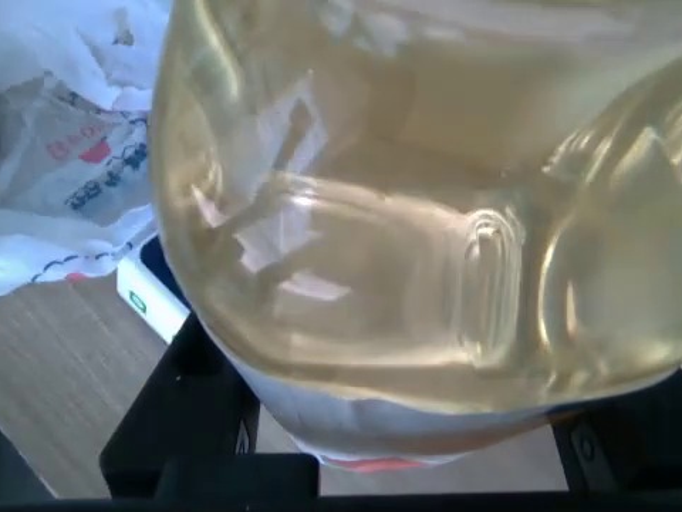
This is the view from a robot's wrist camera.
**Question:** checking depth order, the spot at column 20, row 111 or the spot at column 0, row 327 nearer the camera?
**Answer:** the spot at column 0, row 327

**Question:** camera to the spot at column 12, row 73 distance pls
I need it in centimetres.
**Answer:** 40.7 cm

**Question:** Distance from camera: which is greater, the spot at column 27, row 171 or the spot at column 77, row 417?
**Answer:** the spot at column 27, row 171

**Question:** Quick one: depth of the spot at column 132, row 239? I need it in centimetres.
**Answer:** 33.2 cm

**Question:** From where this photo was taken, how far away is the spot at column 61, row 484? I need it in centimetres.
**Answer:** 30.6 cm

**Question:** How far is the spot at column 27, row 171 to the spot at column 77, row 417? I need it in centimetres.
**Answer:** 20.6 cm

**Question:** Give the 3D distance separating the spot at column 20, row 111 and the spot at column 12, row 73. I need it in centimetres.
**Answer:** 3.6 cm

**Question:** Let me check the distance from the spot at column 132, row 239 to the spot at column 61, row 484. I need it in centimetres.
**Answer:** 16.7 cm

